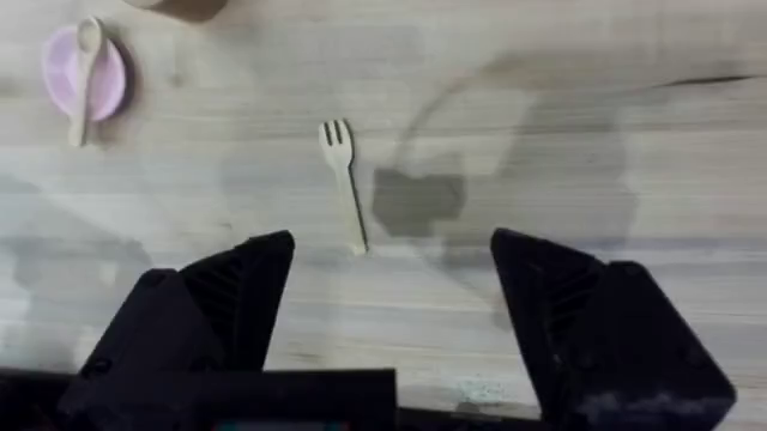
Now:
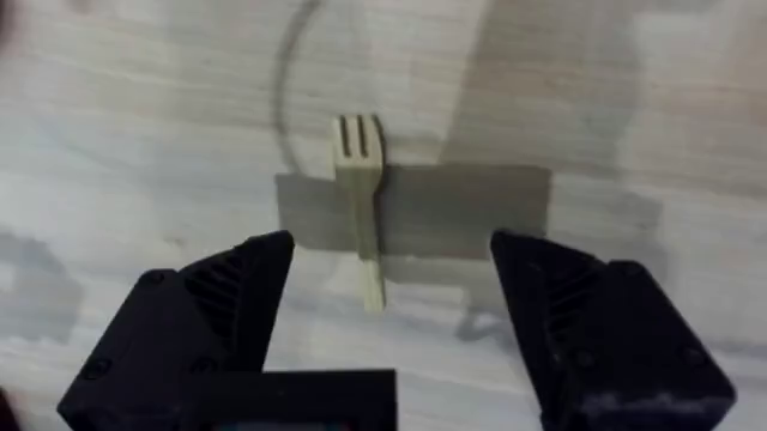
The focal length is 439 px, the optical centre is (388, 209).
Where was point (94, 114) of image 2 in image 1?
[180, 146]
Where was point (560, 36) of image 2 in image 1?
[436, 56]
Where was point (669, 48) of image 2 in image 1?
[495, 53]
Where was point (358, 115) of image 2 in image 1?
[335, 120]
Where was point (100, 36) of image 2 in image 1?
[187, 98]
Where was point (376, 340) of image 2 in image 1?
[366, 283]
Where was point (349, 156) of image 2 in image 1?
[331, 144]
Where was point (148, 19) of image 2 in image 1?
[214, 84]
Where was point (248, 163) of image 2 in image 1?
[272, 161]
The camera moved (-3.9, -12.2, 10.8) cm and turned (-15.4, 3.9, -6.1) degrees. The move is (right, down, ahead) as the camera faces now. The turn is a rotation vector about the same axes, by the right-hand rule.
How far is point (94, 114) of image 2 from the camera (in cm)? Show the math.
In image 1: (180, 146)
Lens distortion: small
Without the rotation = (180, 146) rotated by (15.4, -3.9, 6.1) degrees = (137, -15)
Disparity in y = -15 - 114 = -129 px
Pixels from centre = -15 - 209 = -224 px
Depth = (focal length * move down - pixels from centre * move ahead) / disparity = (439 * (-12.2) - (-224) * 10.8) / (-129) = (-5355.8 - (-2419.2)) / (-129) = -2936.6 / (-129) = 22.8 cm
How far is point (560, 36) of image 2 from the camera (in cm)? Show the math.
In image 1: (436, 56)
Lens distortion: small
Without the rotation = (436, 56) rotated by (15.4, -3.9, 6.1) degrees = (436, -86)
Disparity in x = 436 - 560 = -124 px
Pixels from centre = 436 - 388 = 48 px
Depth = (focal length * move right - pixels from centre * move ahead) / disparity = (439 * (-3.9) - 48 * 10.8) / (-124) = (-1712.1 - 518.4) / (-124) = -2230.5 / (-124) = 18.0 cm
